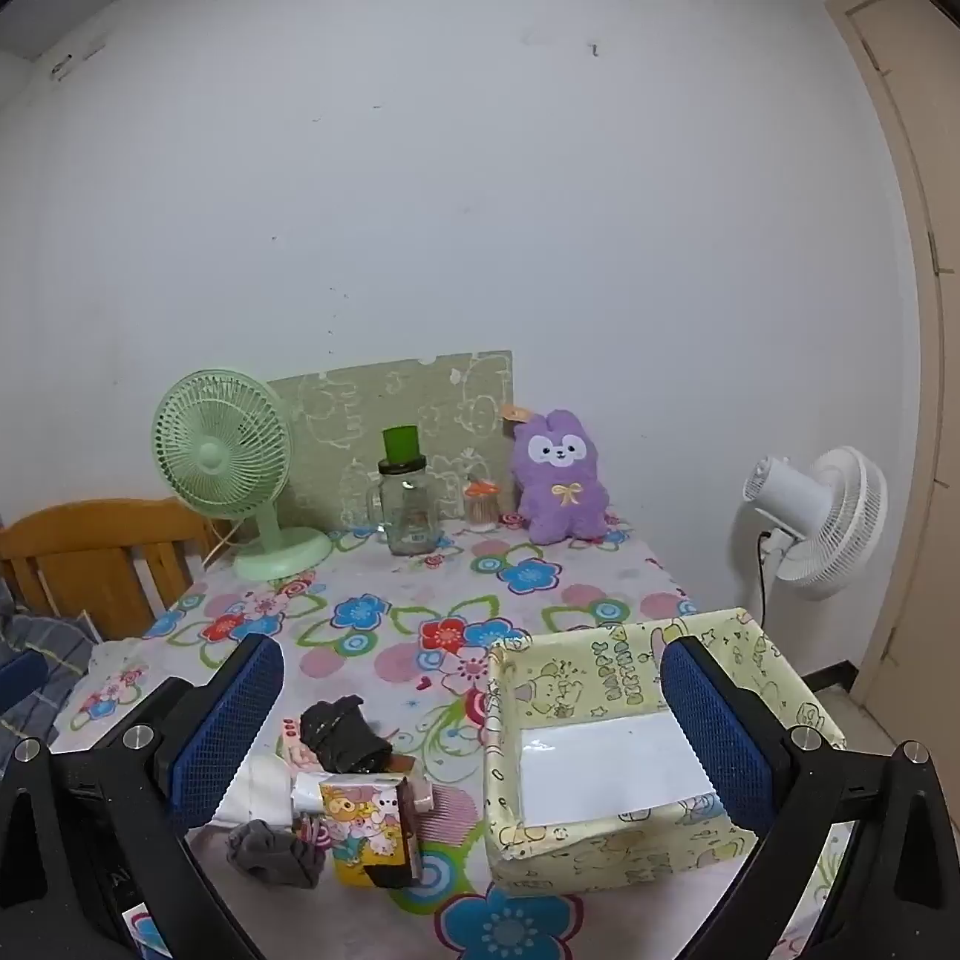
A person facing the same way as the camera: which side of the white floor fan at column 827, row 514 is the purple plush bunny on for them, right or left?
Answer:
Left
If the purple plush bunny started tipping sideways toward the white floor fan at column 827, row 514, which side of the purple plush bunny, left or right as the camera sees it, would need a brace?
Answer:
Right
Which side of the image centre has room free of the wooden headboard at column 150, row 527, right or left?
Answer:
Right
